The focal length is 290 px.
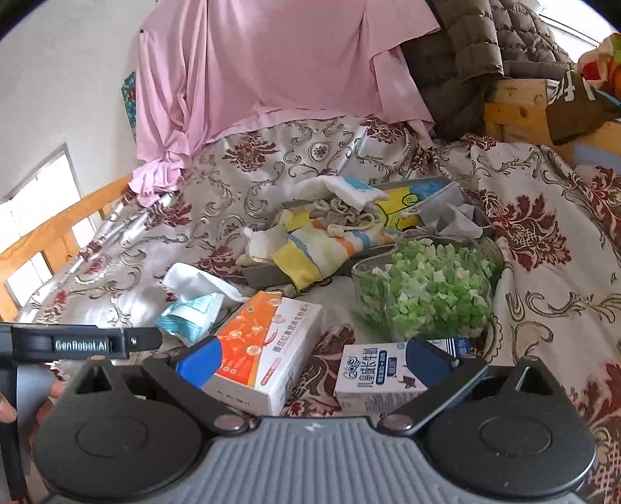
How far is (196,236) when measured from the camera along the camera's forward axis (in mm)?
590

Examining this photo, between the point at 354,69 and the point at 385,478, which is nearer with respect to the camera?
the point at 385,478

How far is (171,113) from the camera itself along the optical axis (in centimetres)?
97.7

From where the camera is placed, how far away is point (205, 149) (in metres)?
0.82

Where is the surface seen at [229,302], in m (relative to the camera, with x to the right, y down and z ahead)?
(-0.101, 0.040, 0.334)

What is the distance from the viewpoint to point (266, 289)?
416 mm

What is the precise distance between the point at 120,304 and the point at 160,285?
0.223ft

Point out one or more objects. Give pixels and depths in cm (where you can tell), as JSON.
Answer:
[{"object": "pink sheet", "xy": [280, 73], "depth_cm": 90.2}, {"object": "small milk carton", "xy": [372, 372], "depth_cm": 22.2}, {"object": "quilted jacket", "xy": [500, 46]}]

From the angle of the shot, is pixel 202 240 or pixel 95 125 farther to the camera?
pixel 95 125

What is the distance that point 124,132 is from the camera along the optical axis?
1.05 meters

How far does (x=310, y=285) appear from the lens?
36.9cm

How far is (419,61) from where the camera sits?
0.65 meters

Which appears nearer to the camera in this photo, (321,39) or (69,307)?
(69,307)

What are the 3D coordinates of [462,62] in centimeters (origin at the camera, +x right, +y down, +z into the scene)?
(37.7, -52.9, 52.0)

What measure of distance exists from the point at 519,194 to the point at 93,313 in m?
0.67

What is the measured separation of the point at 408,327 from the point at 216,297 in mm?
217

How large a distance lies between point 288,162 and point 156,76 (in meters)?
0.86

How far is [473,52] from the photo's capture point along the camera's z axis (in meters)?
0.47
